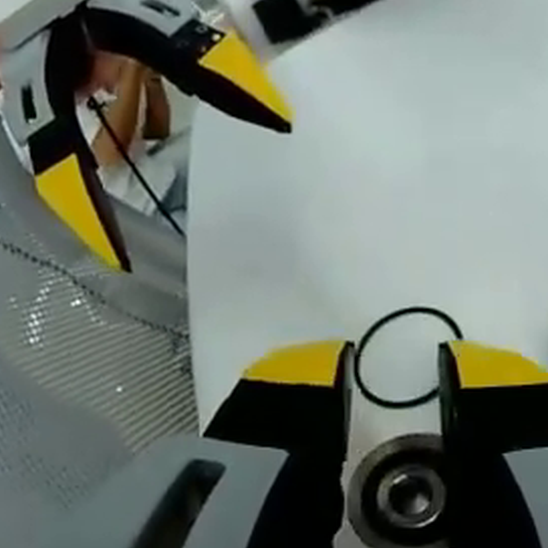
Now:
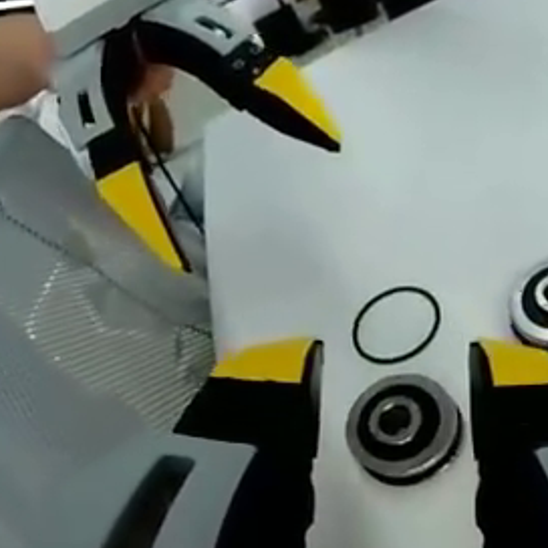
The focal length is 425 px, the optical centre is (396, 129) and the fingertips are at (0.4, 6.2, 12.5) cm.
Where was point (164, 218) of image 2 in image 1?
[102, 213]
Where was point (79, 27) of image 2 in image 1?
[23, 17]
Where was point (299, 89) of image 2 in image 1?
[250, 67]
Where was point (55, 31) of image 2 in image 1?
out of view
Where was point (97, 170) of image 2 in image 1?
[36, 165]
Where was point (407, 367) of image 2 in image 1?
[423, 419]
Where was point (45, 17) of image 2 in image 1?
out of view
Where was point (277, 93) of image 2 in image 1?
[222, 73]
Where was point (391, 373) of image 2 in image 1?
[405, 430]
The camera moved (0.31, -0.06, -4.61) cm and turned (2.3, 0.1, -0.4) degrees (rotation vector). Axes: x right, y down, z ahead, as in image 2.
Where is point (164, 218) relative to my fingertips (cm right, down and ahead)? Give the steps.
In image 1: (102, 213)
Lens distortion: too large to triangulate
Depth by eye ≈ 14.2 cm
Right of the camera ≈ -8.8 cm
Down from the camera ≈ 3.4 cm
From the fingertips = (right, down, depth) - fingertips = (-8.8, 3.4, 14.2) - (0.4, 6.2, 12.5) = (-9.2, -2.8, 1.7) cm
If I closed now, would that point be between the fingertips? no
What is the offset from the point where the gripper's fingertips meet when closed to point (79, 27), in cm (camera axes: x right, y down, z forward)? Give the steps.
In image 1: (23, 17)
Lens distortion: too large to triangulate
Depth by eye ≈ 16.3 cm
Right of the camera ≈ -15.7 cm
Down from the camera ≈ -5.1 cm
From the fingertips = (right, down, depth) - fingertips = (-15.7, -5.1, 16.3) - (0.4, 6.2, 12.5) = (-16.1, -11.3, 3.8) cm
If I closed now, would that point be between the fingertips? no
